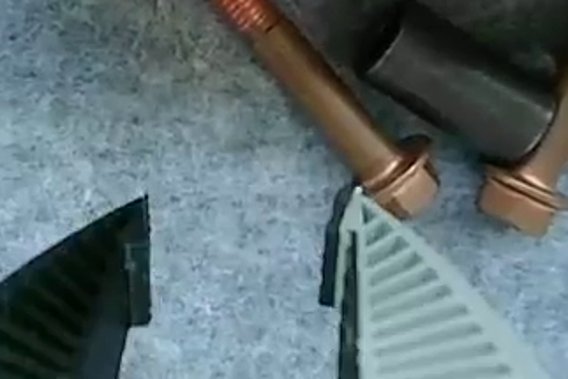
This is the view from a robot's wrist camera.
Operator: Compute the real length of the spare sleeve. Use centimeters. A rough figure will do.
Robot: 4 cm
